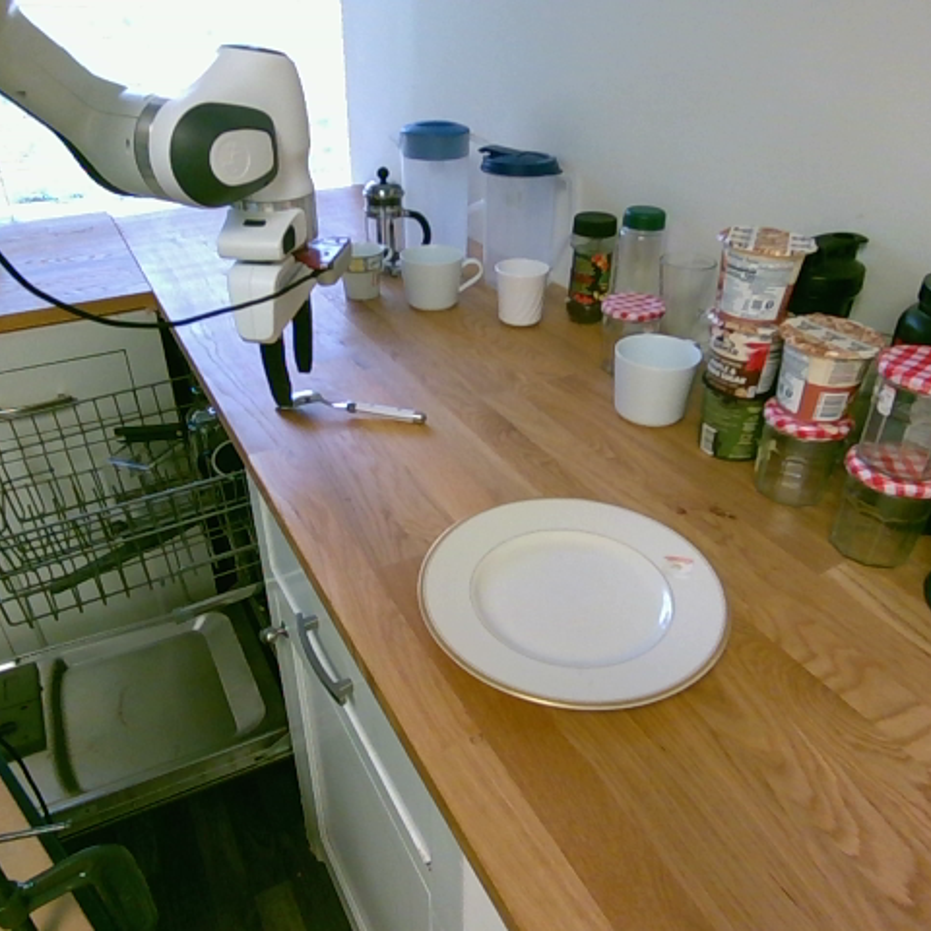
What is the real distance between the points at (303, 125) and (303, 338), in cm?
24.9
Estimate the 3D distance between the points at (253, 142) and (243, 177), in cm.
3.1
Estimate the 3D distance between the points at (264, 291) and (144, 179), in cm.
13.7
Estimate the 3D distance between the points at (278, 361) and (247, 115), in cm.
24.5
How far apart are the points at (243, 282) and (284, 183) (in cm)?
10.4
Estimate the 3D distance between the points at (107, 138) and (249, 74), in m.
0.136
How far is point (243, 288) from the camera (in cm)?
71.2
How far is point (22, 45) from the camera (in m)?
0.576
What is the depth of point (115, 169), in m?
0.663
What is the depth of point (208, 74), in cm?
64.7
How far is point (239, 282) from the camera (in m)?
0.712
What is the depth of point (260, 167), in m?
0.662
